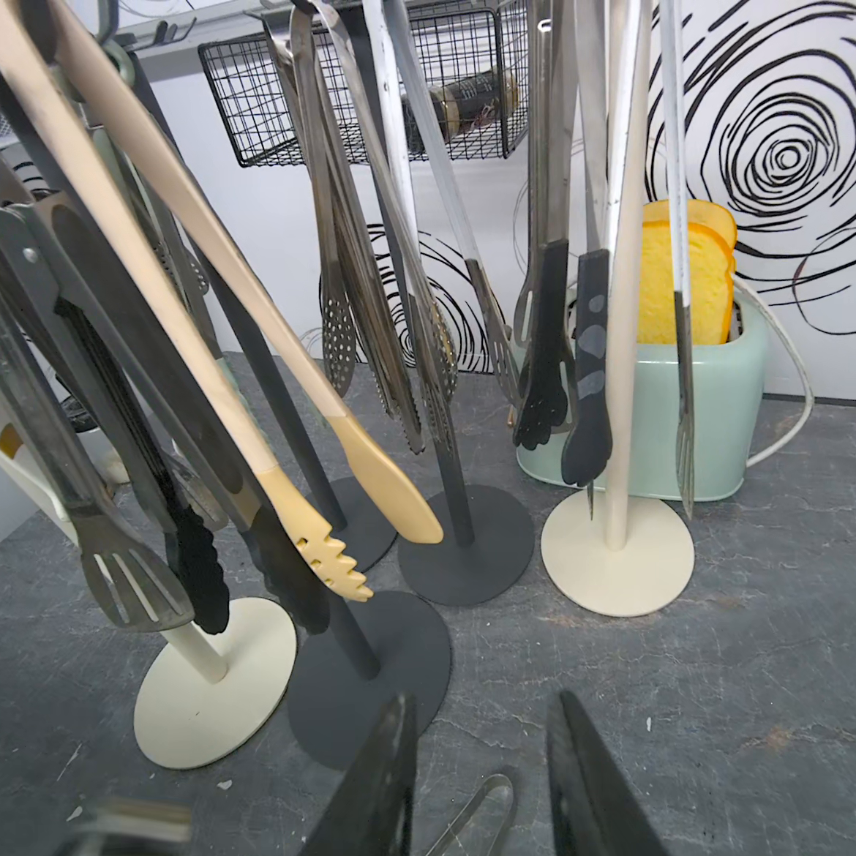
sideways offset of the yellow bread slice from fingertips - right: 19 cm
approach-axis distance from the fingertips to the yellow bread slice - 37 cm
